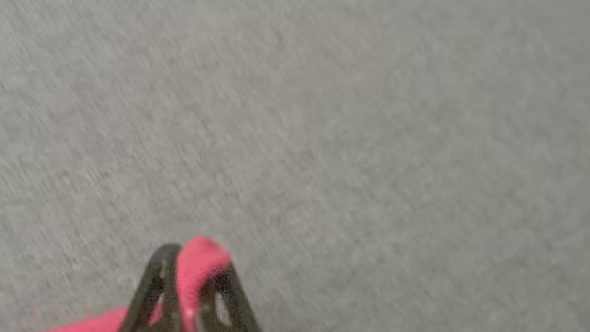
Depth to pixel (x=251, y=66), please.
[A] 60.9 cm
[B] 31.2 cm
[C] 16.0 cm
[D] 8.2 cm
[C]
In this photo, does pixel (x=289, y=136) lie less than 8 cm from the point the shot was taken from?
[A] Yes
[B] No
[B]
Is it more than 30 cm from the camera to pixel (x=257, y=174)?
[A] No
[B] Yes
[A]
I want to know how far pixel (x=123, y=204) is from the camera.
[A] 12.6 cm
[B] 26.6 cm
[A]
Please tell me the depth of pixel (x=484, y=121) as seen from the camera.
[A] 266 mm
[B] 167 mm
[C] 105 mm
[B]
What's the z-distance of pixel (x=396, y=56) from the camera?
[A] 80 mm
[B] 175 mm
[B]
